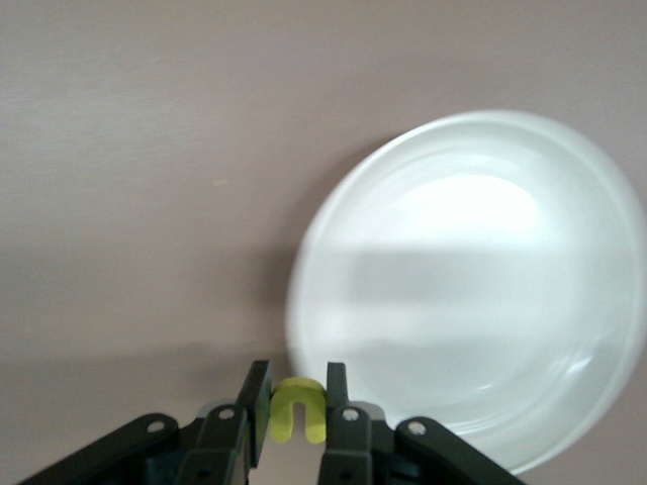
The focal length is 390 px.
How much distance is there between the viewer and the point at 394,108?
0.687ft

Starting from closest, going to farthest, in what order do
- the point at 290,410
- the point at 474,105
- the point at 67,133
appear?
the point at 290,410 < the point at 67,133 < the point at 474,105

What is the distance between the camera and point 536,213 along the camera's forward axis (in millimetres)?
222

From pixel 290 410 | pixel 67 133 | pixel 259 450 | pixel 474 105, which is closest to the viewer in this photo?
pixel 259 450

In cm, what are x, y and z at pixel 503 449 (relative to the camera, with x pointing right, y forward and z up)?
(10.4, 22.6, -12.0)

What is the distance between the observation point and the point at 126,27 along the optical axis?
0.186 m

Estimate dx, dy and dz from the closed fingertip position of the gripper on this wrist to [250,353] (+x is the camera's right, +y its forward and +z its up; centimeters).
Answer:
(-3.0, 4.8, 0.1)

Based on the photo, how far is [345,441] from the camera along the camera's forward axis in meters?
0.103

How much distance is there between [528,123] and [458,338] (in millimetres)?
122

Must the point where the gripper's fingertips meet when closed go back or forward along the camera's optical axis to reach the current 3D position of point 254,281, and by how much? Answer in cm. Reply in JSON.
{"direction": "forward", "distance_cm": 4.4}

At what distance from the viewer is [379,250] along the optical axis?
8.30 inches

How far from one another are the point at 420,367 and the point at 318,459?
0.079 m

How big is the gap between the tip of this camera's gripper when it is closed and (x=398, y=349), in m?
0.076

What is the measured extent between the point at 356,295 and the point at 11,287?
172 millimetres

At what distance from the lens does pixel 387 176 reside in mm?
200

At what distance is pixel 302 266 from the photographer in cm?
18.4

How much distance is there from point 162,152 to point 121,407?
0.135 meters

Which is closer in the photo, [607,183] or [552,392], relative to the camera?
[607,183]

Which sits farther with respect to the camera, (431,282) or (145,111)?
(431,282)

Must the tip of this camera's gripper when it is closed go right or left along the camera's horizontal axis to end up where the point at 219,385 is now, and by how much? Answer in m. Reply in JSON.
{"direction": "left", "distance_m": 0.047}

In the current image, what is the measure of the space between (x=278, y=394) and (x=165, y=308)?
8.8cm

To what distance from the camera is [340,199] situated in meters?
0.185

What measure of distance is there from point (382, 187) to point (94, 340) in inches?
6.60

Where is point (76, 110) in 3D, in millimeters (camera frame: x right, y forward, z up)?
(-120, 187, 64)

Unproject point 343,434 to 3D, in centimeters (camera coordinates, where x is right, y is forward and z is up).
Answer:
(0.5, 10.7, -5.2)

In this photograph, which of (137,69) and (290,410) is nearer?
(290,410)

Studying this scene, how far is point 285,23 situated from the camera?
0.197 metres
